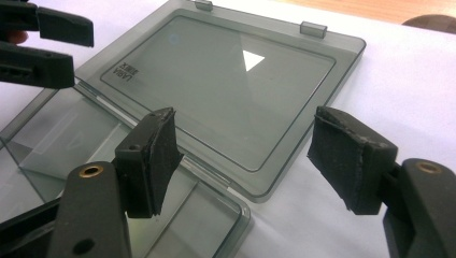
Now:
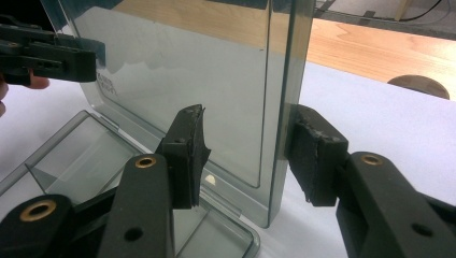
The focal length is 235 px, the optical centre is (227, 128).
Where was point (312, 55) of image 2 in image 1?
[313, 1]
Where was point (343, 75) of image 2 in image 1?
[348, 20]
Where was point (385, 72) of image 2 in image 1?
[398, 14]
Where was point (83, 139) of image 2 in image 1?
[61, 109]
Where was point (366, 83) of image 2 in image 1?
[375, 27]
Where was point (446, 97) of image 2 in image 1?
out of view
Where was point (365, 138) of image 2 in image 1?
[372, 90]
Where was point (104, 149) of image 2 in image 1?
[82, 119]
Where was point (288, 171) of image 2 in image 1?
hidden
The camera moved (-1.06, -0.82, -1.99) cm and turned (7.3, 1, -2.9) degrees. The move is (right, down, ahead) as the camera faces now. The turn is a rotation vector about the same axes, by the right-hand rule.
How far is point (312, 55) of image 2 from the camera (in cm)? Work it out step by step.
Same point in image 1: (313, 1)
Lens distortion: small
With the camera's turn undone = (313, 1) rotated by (-7.3, -1, 2.9) degrees = (309, 42)
Shift in y = 42 − 55 = -13 px
Pixels from centre = 42 − 128 = -86 px
Depth = (focal length × move down − pixels from centre × move ahead) / shift = (235 × (-0.82) − (-86) × (-1.99)) / (-13) = (-192.7 − 171.14) / (-13) = -363.84 / (-13) = 28.0 cm
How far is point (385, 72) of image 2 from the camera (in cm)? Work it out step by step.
Same point in image 1: (398, 14)
Lens distortion: small
With the camera's turn undone = (398, 14) rotated by (-7.3, -1, 2.9) degrees = (388, 58)
Shift in y = 58 − 72 = -14 px
Pixels from centre = 58 − 128 = -70 px
Depth = (focal length × move down − pixels from centre × move ahead) / shift = (235 × (-0.82) − (-70) × (-1.99)) / (-14) = (-192.7 − 139.3) / (-14) = -332 / (-14) = 23.7 cm
